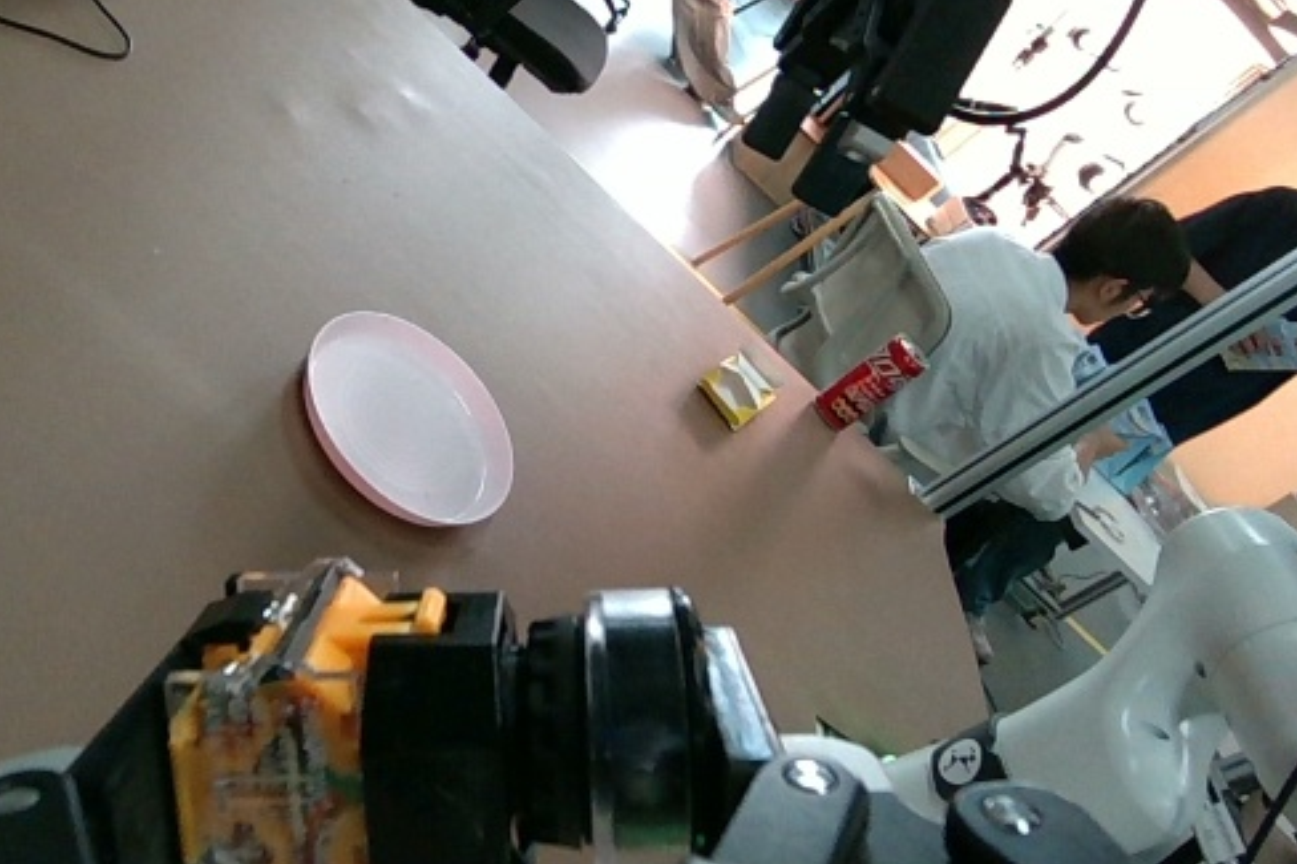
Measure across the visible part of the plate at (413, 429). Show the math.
Actual size ≈ 18.5 cm
Edge pixels: (320, 334), (494, 509)
Size in pixels = √((494 − 320)² + (509 − 334)²) = 247 px
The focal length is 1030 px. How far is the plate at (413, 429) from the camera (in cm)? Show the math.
Depth = focal length × actual size ÷ size in pixels = 1030 × 18.5 ÷ 247 = 77.1 cm
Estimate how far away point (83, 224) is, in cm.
68.7
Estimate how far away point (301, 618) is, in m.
0.141
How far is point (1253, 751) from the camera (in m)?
0.653
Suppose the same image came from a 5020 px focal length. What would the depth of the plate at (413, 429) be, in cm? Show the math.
Depth = focal length × actual size ÷ size in pixels = 5020 × 18.5 ÷ 247 = 376.0 cm
